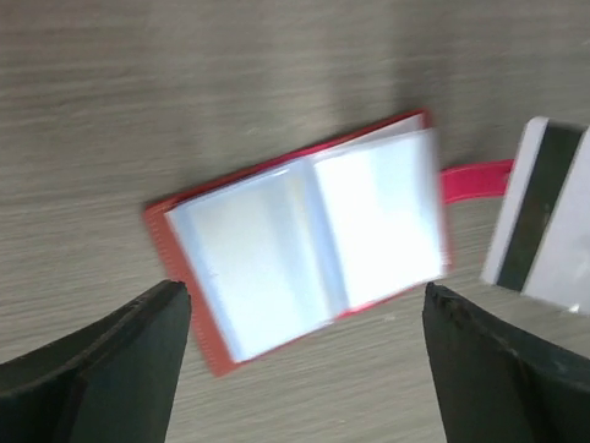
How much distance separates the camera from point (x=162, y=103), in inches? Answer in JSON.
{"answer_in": 8.6}
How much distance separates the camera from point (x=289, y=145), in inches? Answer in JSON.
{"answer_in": 9.6}
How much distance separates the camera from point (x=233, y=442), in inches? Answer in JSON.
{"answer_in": 11.2}
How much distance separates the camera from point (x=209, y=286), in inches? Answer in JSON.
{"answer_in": 9.7}
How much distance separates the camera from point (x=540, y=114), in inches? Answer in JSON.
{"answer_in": 11.4}
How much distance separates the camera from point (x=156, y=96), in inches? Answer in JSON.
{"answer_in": 8.5}
